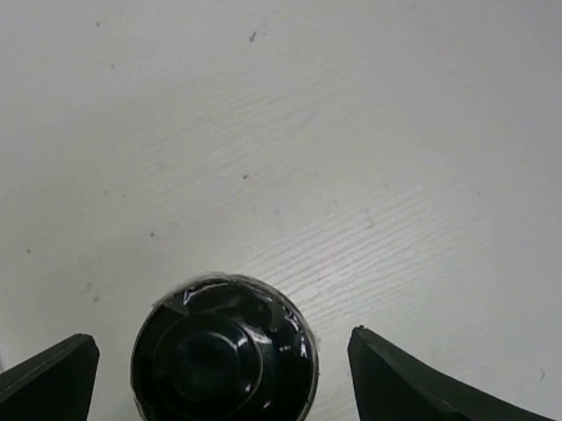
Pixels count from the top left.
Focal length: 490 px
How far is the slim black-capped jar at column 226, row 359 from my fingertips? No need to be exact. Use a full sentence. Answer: Right now, the slim black-capped jar at column 226, row 359 is 3 centimetres from the gripper tips.
